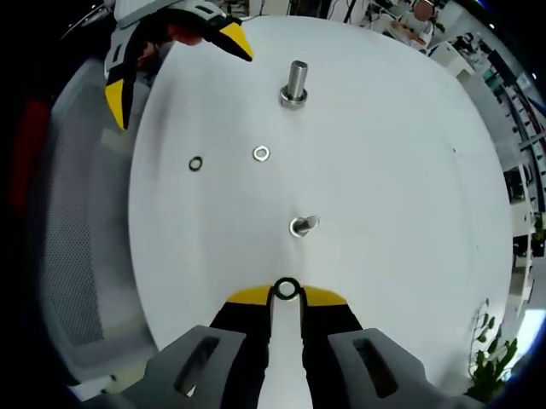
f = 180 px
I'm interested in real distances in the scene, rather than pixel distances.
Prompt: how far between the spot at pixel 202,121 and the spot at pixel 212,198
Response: 11.1 cm

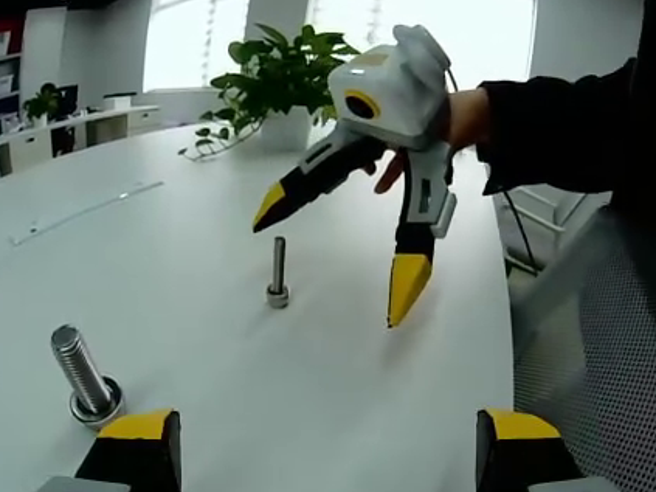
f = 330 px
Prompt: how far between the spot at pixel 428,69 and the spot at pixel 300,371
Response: 21.9 cm

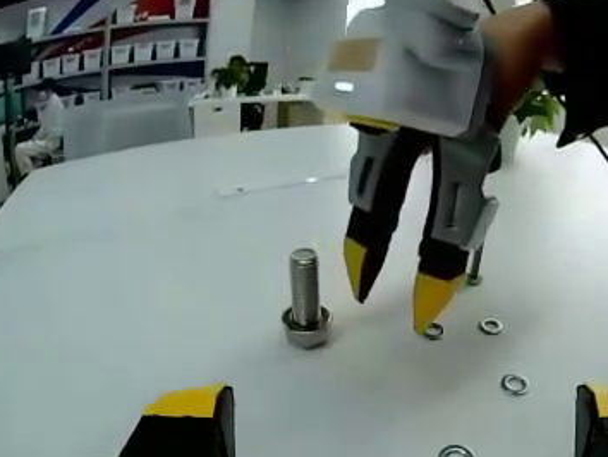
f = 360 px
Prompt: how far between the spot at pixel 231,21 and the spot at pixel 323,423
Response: 581.9 cm

